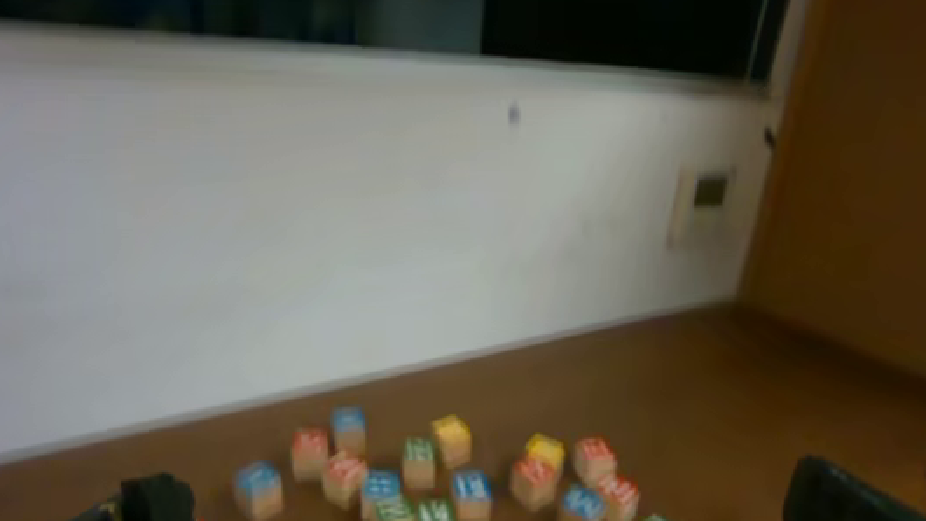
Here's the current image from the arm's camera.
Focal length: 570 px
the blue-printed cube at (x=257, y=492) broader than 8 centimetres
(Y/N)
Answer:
N.
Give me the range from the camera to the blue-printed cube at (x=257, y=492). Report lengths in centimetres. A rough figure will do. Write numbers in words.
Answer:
Forty-nine centimetres.
